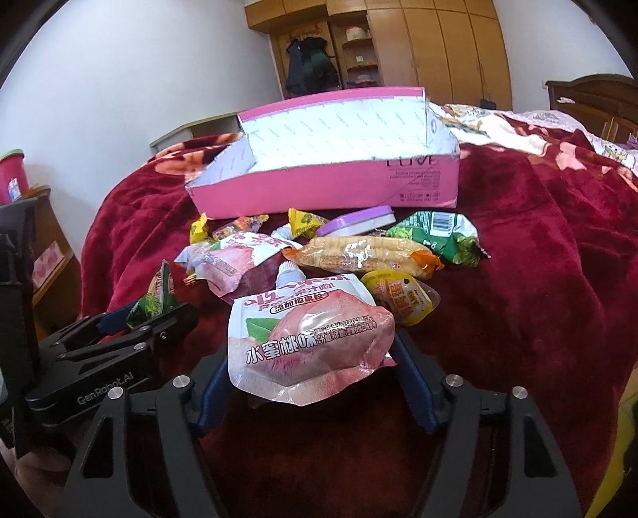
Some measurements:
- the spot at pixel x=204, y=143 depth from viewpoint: 52.8 cm
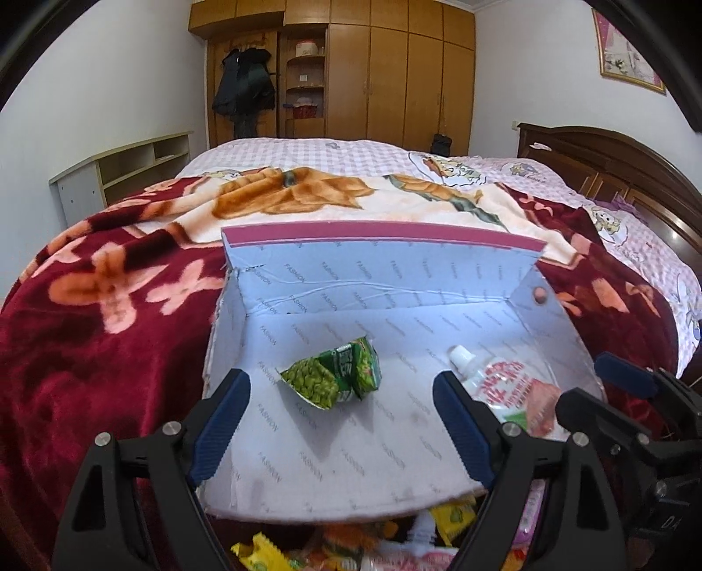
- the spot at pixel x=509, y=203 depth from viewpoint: 58.5 cm
